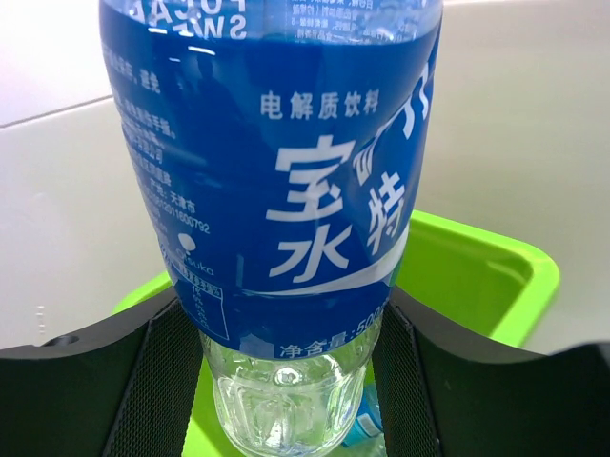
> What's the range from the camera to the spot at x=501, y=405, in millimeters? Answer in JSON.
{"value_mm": 32}
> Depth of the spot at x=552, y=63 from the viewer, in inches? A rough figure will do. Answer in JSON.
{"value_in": 15}
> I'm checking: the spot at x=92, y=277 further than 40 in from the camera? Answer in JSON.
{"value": false}
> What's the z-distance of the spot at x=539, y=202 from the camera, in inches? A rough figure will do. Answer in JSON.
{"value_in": 17}
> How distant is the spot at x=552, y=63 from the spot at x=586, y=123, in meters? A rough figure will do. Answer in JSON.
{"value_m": 0.07}
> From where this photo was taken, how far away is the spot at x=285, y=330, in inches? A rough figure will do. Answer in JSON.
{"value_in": 3}
